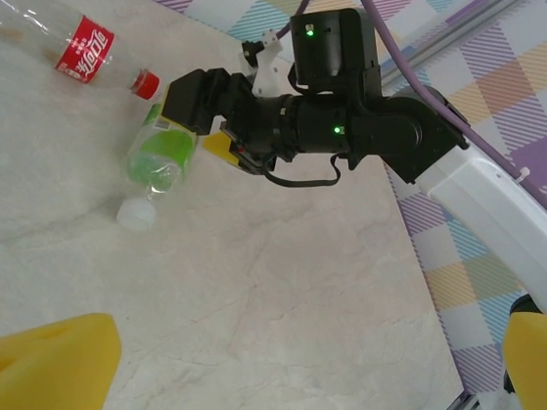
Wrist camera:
**Hey, if I want the gripper to line up with the red-labelled bottle, should it head down or up in the picture?**
Up.

**is the claw on the left of the red-labelled bottle? Reply YES or NO.**
NO.

**Looking at this photo, which direction (right or left) should the gripper shift to avoid the red label?**
Right.

**To narrow the gap to the red label, which vertical direction should the gripper move in the picture?**
Up.

**If the gripper moves 62 centimeters forward, will its fingertips overshoot the red label? Reply YES or NO.**
YES.

**Would the fingertips go beyond being level with the red-labelled bottle if the gripper moved 40 centimeters the way it points? Reply YES or NO.**
YES.

